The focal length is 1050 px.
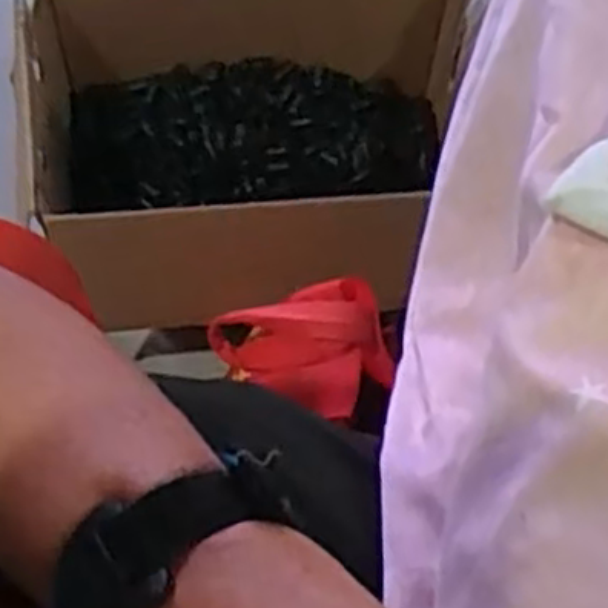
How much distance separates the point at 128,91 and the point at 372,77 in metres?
0.22

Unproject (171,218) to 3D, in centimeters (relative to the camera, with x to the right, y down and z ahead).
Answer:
(-9.4, -6.0, 74.3)

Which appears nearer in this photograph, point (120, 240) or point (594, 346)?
point (594, 346)

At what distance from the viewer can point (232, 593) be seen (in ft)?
0.73

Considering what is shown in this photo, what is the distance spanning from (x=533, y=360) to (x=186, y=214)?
42.9 centimetres

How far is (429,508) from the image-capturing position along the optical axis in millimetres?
366

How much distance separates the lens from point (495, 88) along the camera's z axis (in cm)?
44.0

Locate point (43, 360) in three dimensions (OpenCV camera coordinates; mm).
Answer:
(-71, 15, 287)

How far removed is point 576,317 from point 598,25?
126 millimetres

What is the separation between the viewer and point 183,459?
0.844 feet

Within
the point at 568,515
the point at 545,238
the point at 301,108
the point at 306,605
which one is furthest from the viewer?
the point at 301,108

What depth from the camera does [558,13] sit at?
41.7cm

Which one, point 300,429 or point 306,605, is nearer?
point 306,605

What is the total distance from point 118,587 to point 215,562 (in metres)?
0.02

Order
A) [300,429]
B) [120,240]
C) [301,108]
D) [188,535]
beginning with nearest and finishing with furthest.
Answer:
[188,535] → [300,429] → [120,240] → [301,108]

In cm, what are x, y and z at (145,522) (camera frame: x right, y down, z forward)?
(-3.7, 5.1, 24.3)

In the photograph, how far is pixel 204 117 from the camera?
911 millimetres

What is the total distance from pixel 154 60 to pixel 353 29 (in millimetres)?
173

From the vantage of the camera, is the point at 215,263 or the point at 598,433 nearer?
the point at 598,433

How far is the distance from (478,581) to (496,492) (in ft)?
0.10

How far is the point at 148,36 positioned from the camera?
89.1 centimetres

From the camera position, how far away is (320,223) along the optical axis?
753 mm

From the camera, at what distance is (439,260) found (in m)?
0.44
